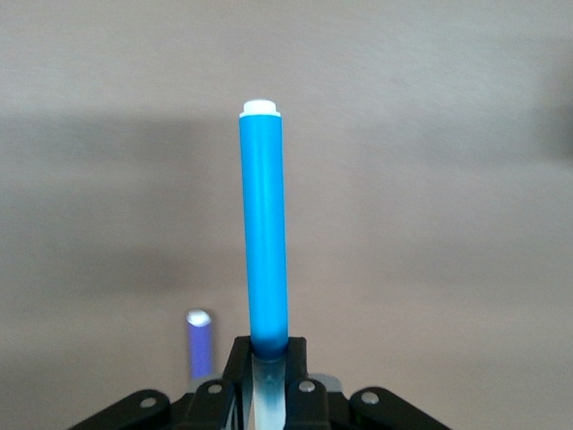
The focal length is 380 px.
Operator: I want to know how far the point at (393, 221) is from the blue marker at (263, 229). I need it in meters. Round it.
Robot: ~0.17 m
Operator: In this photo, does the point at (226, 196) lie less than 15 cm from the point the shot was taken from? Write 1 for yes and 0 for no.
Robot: 0
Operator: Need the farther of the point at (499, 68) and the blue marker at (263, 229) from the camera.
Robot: the point at (499, 68)
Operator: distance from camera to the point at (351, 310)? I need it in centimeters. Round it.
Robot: ~29 cm
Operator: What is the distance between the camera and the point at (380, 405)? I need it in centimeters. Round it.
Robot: ~10 cm
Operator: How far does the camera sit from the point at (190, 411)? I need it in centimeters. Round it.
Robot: ~10 cm
